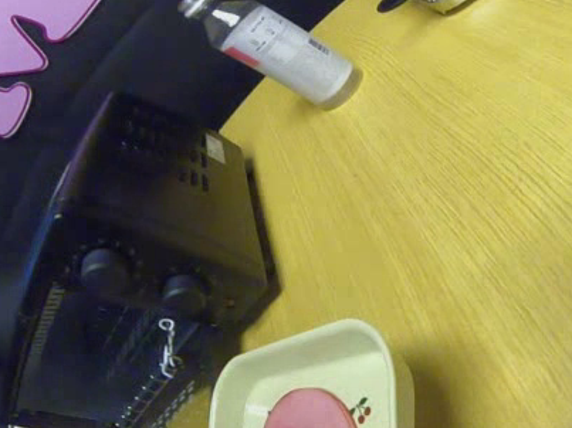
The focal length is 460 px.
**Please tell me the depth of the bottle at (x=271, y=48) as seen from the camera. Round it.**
The depth of the bottle at (x=271, y=48) is 40 cm.

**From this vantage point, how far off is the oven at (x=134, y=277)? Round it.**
Measured from the camera, the oven at (x=134, y=277) is 32 cm away.

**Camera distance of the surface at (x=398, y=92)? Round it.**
The surface at (x=398, y=92) has a depth from the camera of 39 cm.

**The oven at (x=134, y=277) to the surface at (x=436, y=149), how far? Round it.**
A straight line from the oven at (x=134, y=277) to the surface at (x=436, y=149) would be 24 cm long.

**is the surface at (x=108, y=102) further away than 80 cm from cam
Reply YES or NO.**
NO.

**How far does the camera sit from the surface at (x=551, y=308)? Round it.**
The surface at (x=551, y=308) is at a depth of 19 cm.

